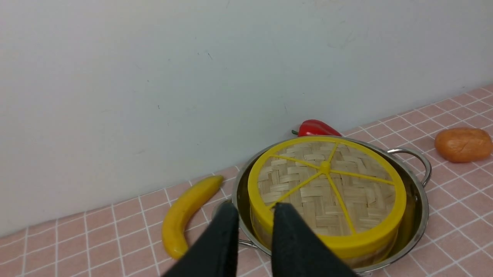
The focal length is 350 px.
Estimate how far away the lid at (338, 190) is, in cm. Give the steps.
Physical size ≈ 21.4 cm
Endpoints: (251, 170), (405, 206)
Size in pixels = √((405 - 251)² + (206 - 170)²) = 158 px
Depth = focal length · physical size / size in pixels = 350 · 21.4 / 158 = 47.4 cm
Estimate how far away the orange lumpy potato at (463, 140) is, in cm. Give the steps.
Physical size ≈ 6.2 cm
Endpoints: (463, 127), (463, 162)
Size in pixels = 162 - 127 = 35 px
Depth = focal length · physical size / size in pixels = 350 · 6.2 / 35 = 62.0 cm
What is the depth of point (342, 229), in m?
0.433
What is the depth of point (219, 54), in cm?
54.7
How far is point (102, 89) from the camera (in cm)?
50.8
